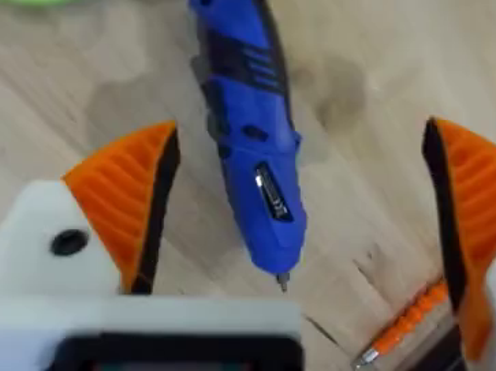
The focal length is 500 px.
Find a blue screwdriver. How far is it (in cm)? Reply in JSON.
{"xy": [243, 77], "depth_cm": 28.6}
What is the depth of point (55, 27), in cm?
29.0
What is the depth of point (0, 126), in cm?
29.8
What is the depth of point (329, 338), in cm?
44.9
